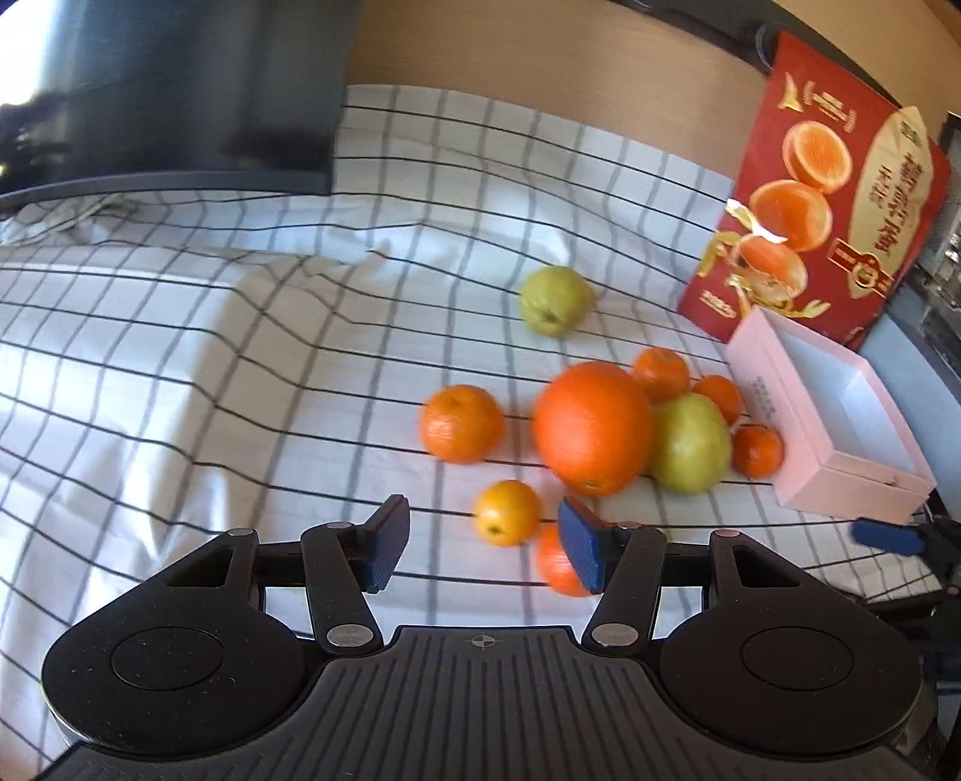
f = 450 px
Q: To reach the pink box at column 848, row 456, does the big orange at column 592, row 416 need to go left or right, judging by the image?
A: right
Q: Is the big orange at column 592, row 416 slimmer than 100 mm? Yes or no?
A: Yes.
